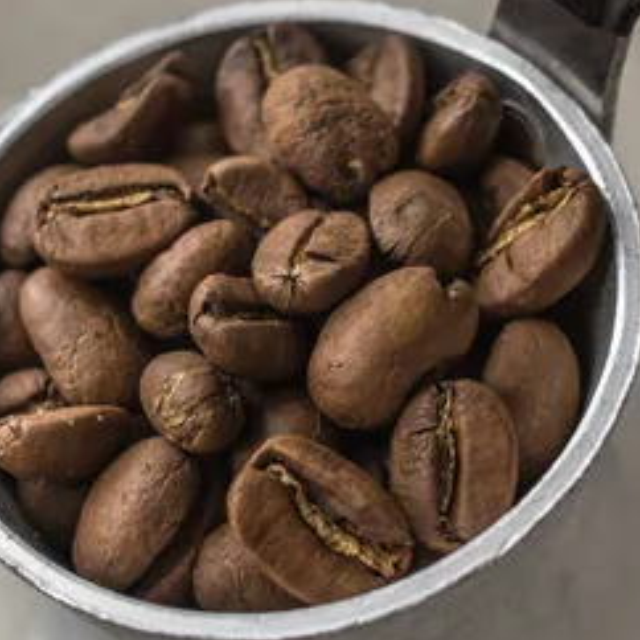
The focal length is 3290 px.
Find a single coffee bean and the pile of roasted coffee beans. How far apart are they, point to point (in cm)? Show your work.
Single coffee bean: at (318, 522), depth ≈ 21.0 cm
Pile of roasted coffee beans: at (281, 326), depth ≈ 21.7 cm
Gap in the image plane ≈ 1.3 cm
Depth gap = 21.7 − 21.0 = 0.7 cm
Distance = √(gap in the image plane² + depth gap²) = √(1.3² + 0.7²) = 1.5 cm
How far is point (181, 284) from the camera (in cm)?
22.0
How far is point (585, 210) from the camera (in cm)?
21.4
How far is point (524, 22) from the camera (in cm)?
23.1
